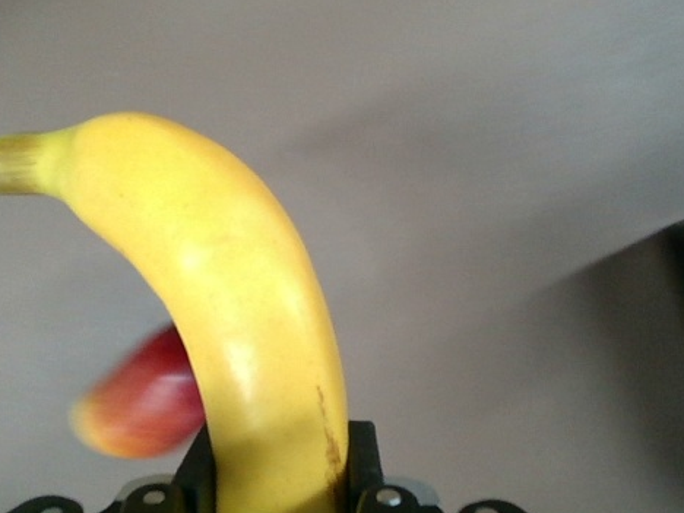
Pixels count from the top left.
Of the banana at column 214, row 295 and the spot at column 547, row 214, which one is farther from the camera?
For the spot at column 547, row 214 versus the banana at column 214, row 295, the deeper object is the spot at column 547, row 214.
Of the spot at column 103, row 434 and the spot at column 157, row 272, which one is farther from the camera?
For the spot at column 157, row 272 versus the spot at column 103, row 434, the deeper object is the spot at column 103, row 434.
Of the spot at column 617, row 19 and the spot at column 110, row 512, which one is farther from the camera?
For the spot at column 110, row 512 versus the spot at column 617, row 19, the deeper object is the spot at column 617, row 19.
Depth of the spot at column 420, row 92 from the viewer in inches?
The spot at column 420, row 92 lies at roughly 13.7 in from the camera.
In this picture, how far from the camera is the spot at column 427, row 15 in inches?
The z-distance from the camera to the spot at column 427, row 15 is 13.6 in.
